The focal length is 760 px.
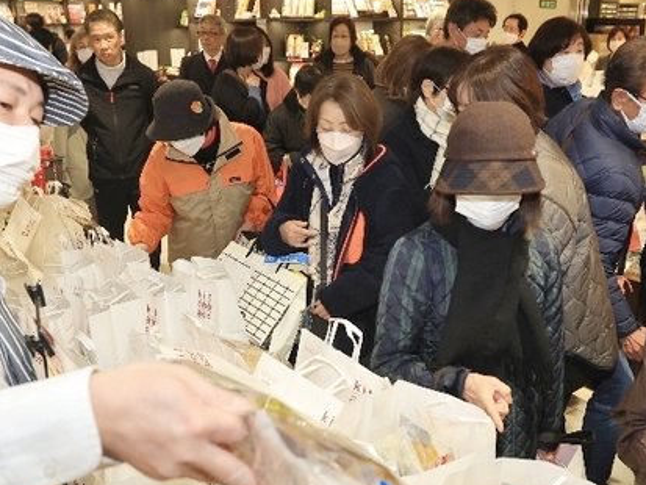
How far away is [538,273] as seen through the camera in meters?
1.97

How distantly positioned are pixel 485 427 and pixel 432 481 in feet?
0.68

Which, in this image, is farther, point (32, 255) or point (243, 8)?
point (243, 8)

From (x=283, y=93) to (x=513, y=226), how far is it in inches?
160

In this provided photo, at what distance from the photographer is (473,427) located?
4.75ft

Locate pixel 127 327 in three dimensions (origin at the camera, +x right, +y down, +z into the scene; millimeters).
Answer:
(-546, 247, 2198)

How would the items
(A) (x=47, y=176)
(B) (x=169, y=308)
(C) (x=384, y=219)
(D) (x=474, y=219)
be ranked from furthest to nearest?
(A) (x=47, y=176) > (C) (x=384, y=219) > (B) (x=169, y=308) > (D) (x=474, y=219)

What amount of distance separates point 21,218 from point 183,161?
0.70 metres

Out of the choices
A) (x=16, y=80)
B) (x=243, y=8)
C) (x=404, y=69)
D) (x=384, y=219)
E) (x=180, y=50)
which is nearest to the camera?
(x=16, y=80)

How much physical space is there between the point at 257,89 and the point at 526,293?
3957 millimetres

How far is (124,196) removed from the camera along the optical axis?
5.31 meters

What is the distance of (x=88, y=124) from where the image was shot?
5.18 m

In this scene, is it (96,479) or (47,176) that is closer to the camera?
(96,479)

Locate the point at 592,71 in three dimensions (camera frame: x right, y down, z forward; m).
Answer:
(2.86, -1.80, 8.00)

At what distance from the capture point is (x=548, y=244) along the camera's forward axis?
2008 mm

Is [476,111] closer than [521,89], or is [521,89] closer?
[476,111]

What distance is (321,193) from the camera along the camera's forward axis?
3.05 m

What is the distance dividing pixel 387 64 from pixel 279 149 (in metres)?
0.98

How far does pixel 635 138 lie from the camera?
2898 mm

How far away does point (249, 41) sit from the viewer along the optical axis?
17.1ft

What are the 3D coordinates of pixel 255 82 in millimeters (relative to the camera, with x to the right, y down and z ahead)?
(-452, -1110, 5592)

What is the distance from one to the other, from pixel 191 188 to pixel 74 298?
1139 millimetres

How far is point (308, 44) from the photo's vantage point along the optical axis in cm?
1030
